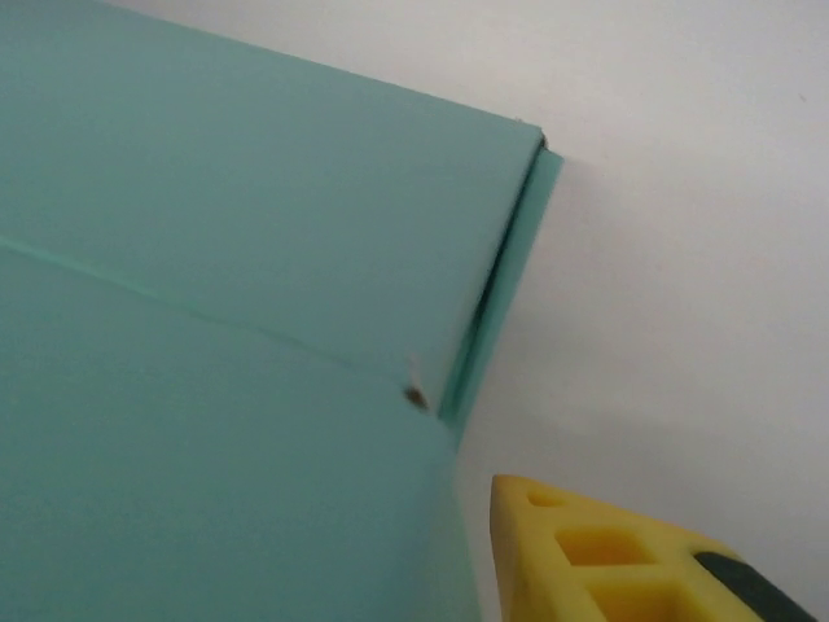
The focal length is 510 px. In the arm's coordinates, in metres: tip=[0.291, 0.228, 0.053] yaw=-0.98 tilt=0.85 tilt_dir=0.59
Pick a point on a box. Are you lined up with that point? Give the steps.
Box: pixel (235, 258)
Where the gripper would land if it went straight down: (423, 507)
Error right in the picture ~ -0.050 m
Error up in the picture ~ 0.061 m
Picture right, in the arm's axes = (cos(yaw), sin(yaw)) = (cos(-0.98), sin(-0.98)) = (0.557, -0.830)
Picture up, in the arm's axes = (-sin(yaw), cos(yaw)) = (0.830, 0.557)
Move = error right * picture right + error up * picture up = -0.050 * (0.557, -0.830) + 0.061 * (0.830, 0.557) = (0.023, 0.075) m
New position = tip + move = (0.291, 0.228) + (0.023, 0.075) = (0.314, 0.303) m
Distance to move = sqrt(0.023**2 + 0.075**2) = 0.078 m
Lined up (within 0.02 m)? 0.078 >= 0.02, so no
